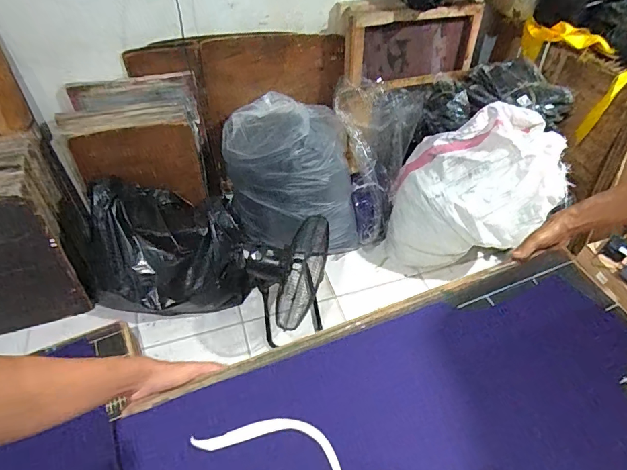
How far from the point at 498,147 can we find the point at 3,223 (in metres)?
1.73

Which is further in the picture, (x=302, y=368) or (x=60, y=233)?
(x=60, y=233)

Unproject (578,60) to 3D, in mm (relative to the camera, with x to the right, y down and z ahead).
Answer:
(1093, -722, 1669)

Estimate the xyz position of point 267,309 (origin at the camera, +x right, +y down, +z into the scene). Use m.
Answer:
(-0.190, 0.305, 1.694)

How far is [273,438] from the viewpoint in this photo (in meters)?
0.55

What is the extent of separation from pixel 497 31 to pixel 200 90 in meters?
1.44

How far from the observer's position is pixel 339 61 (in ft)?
6.05

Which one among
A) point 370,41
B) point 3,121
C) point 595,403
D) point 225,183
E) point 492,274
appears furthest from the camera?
point 225,183

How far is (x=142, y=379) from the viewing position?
569 mm

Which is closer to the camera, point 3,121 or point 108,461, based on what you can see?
point 108,461

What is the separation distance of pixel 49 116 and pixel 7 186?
376mm

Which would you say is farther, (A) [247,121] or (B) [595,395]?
(A) [247,121]

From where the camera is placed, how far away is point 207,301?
5.423ft

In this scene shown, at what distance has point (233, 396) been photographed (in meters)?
0.58

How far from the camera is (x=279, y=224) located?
5.991 feet

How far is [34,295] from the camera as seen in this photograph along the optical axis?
1.57 metres

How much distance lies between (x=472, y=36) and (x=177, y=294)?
169.8cm

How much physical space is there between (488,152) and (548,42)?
2.117 feet

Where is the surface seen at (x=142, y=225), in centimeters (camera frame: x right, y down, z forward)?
(-64.0, -3.5, 155.8)

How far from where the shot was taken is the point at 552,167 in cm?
143.2

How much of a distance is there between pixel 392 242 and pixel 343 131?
1.809 feet

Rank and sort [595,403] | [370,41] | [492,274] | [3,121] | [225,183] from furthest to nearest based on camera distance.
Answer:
[225,183] → [370,41] → [3,121] → [492,274] → [595,403]

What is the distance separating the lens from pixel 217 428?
556mm
